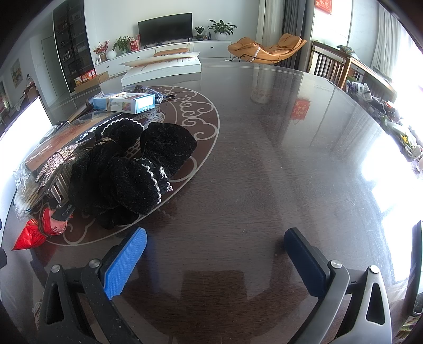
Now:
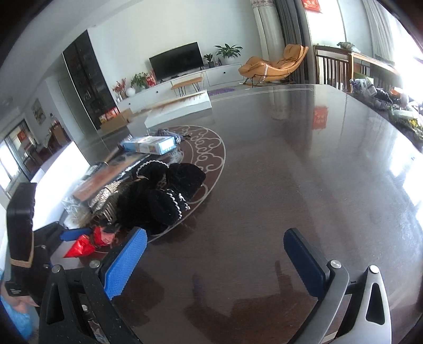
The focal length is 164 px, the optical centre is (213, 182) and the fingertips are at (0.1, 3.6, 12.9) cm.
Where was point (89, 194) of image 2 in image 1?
[41, 162]
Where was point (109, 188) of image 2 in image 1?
[62, 153]
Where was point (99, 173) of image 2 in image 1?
[59, 134]
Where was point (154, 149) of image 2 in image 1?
[129, 106]
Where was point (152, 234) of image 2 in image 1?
[118, 224]
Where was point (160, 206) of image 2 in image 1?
[131, 184]
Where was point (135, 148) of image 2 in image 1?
[105, 106]
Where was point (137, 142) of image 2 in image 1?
[108, 98]
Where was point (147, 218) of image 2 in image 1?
[110, 203]
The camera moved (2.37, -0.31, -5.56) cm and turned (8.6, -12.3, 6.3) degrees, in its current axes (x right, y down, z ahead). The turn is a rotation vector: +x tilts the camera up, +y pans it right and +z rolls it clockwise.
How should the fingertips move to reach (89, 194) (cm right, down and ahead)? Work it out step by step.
Match in image 1: (41, 162)
Lens distortion: too large to triangulate
Depth ~ 19.9 cm
Right of the camera ~ -19.4 cm
Down from the camera ~ 2.0 cm
Offset = (right, down, depth) - fingertips = (-19.4, 2.0, 19.9) - (0.1, 3.6, 12.9) = (-19.5, -1.6, 7.0) cm
Is that point where the fingertips would close? no
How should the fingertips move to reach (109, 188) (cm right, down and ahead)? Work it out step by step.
Match in image 1: (62, 153)
Lens distortion: too large to triangulate
Depth ~ 18.1 cm
Right of the camera ~ -13.6 cm
Down from the camera ~ 0.8 cm
Offset = (right, down, depth) - fingertips = (-13.6, 0.8, 18.1) - (0.1, 3.6, 12.9) = (-13.7, -2.8, 5.2) cm
Is that point where the fingertips would close? no
